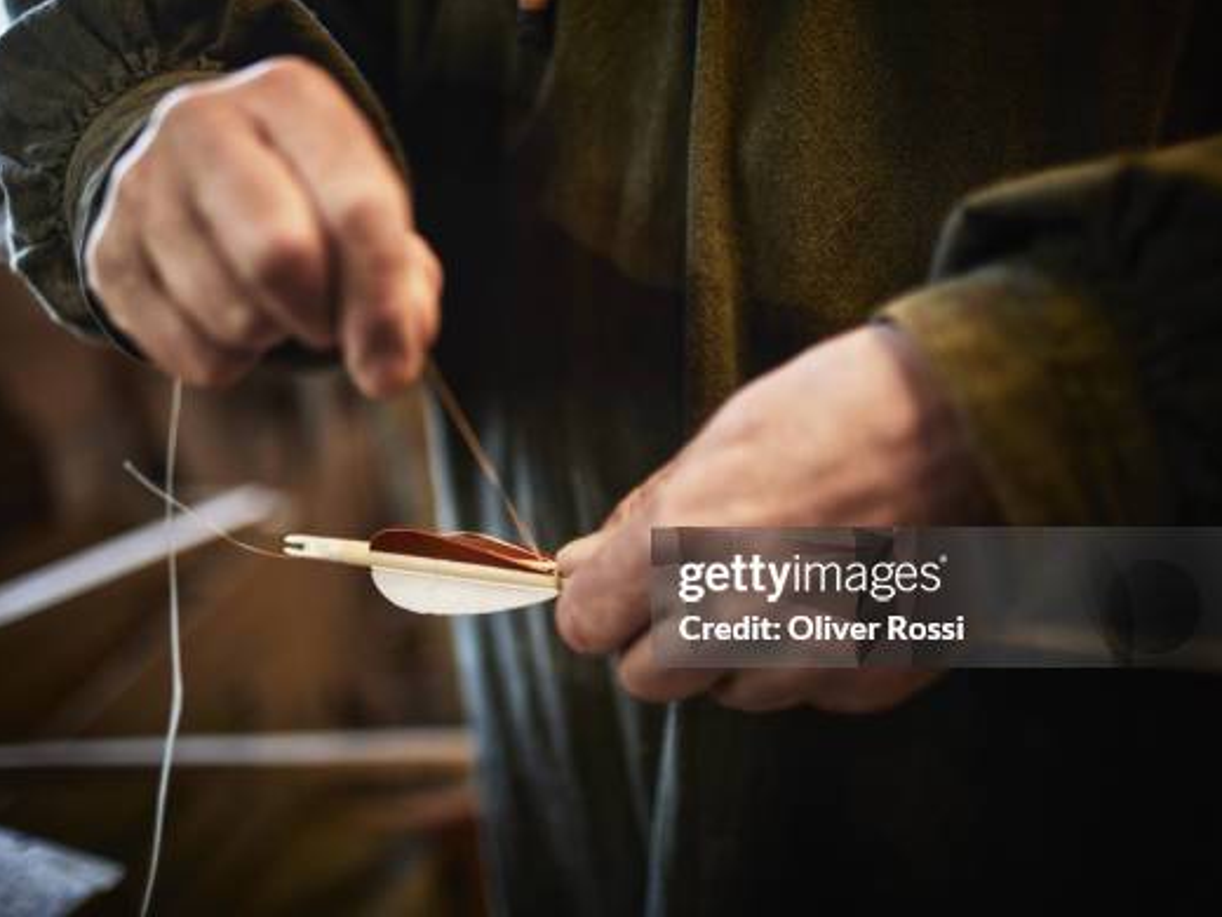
Give me the range from the camera to the white feather at 454,593.
41.1 centimetres
Estimate how far from the lens the sleeve cuff at 1039,396 is.
32.1 centimetres
How far from the camera would you say pixel 1030,311 is?
32.5 centimetres
depth from camera for pixel 520,386
52.0 centimetres
Which is at a greater distance from the camera, pixel 518,337 or pixel 743,683?
pixel 518,337
What is the Euclidean distance between pixel 518,337 and the white feather at 454,593?
14.7 centimetres
